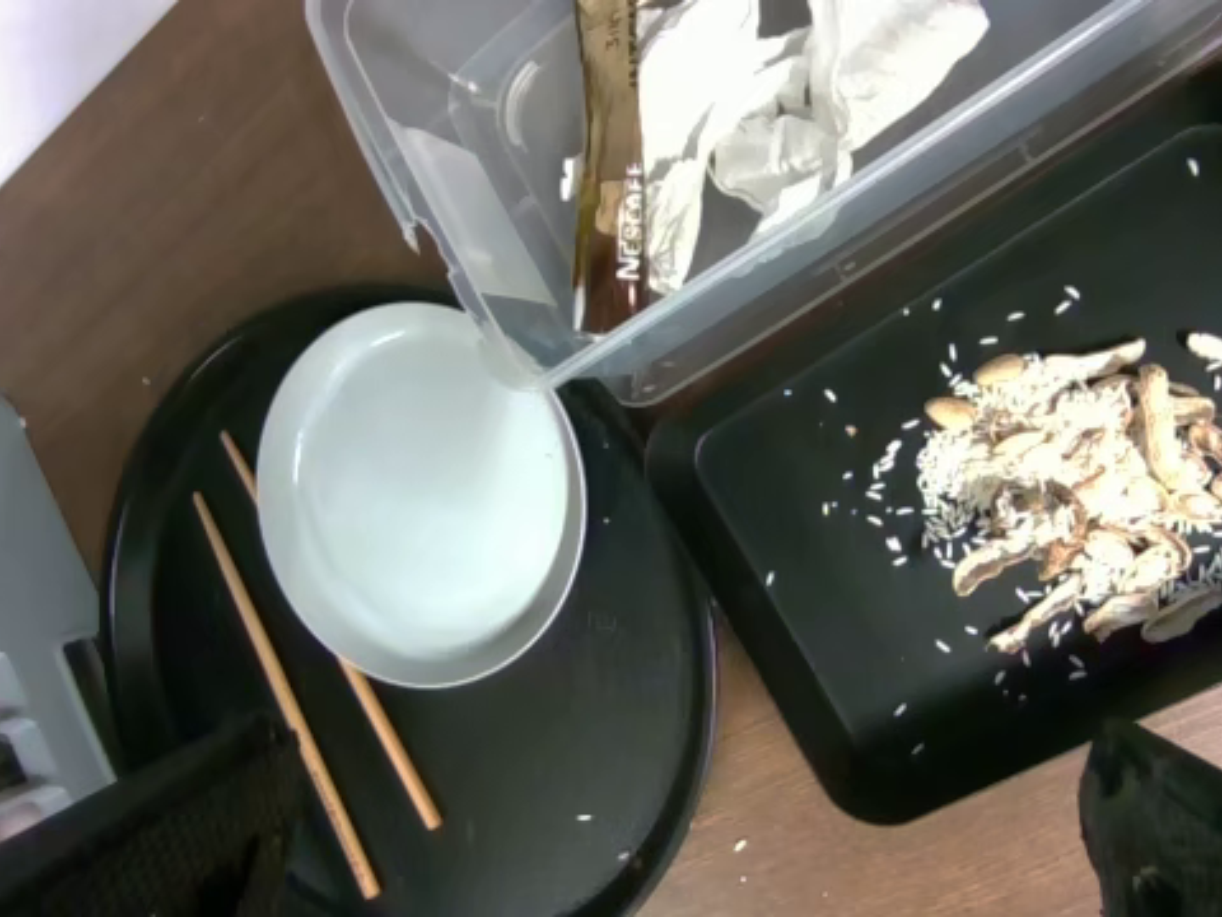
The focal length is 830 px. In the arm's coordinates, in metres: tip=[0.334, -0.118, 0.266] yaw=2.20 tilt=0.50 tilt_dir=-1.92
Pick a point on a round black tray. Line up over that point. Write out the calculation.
Round black tray: at (558, 750)
Where the gripper would land: (870, 528)
Gap right in the image ≈ -0.147 m
Gap up in the image ≈ -0.113 m
Image right, in the arm's axes = (cos(yaw), sin(yaw)) = (cos(2.20), sin(2.20)) = (-0.589, 0.808)
Image up, in the arm's axes = (-sin(yaw), cos(yaw)) = (-0.808, -0.589)
Move = gap right × image right + gap up × image up = -0.147 × (-0.589, 0.808) + (-0.113) × (-0.808, -0.589) = (0.178, -0.052) m
Goal = tip + move = (0.334, -0.118) + (0.178, -0.052) = (0.512, -0.170) m
Distance to move = √(0.178² + (-0.052)²) = 0.185 m
Lined up before the move (within 0.02 m)? 0.185 ≥ 0.02, so no
